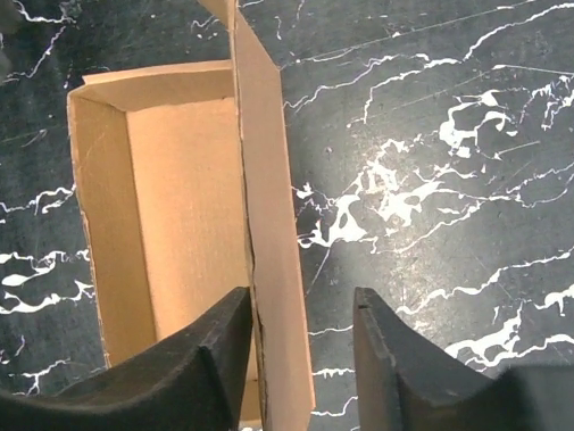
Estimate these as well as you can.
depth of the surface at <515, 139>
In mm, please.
approx. 284 millimetres
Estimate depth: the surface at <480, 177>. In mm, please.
approx. 287 millimetres
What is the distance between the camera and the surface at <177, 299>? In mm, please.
approx. 304 millimetres
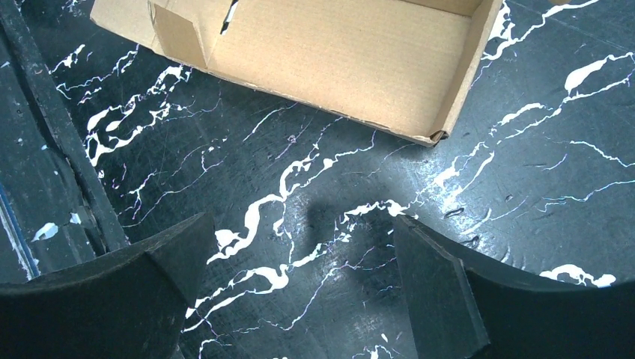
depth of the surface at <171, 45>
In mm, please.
approx. 230 millimetres
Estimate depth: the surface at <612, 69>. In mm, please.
approx. 194 millimetres
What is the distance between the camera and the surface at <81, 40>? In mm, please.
approx. 286 millimetres
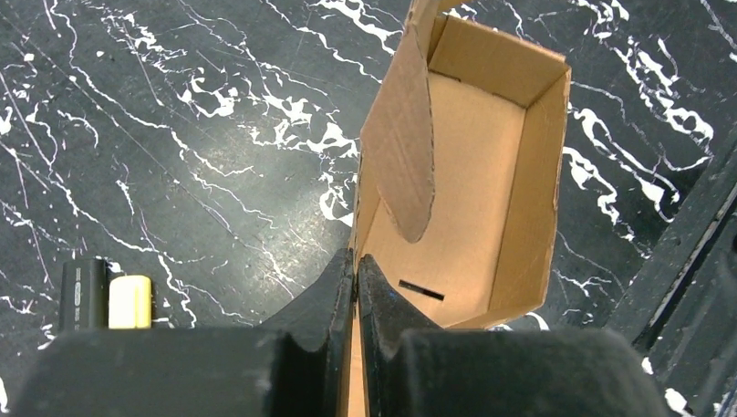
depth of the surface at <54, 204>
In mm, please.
approx. 261 millimetres
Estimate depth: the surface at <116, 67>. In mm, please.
approx. 290 millimetres
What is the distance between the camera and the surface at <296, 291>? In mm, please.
approx. 266 millimetres
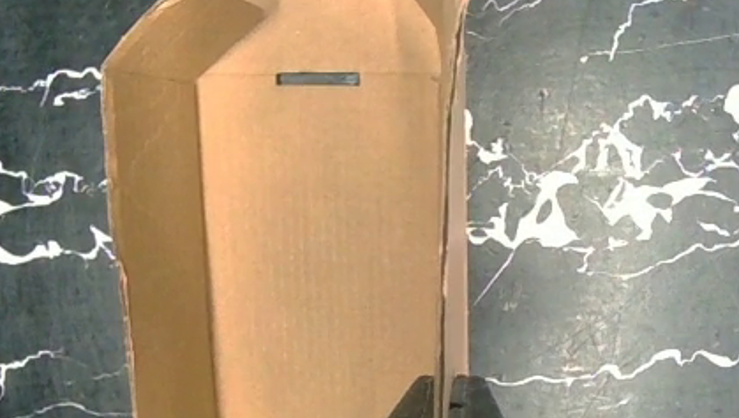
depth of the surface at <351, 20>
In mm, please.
approx. 270 millimetres
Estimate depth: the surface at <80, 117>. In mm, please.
approx. 302 millimetres
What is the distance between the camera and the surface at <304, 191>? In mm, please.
approx. 270 millimetres
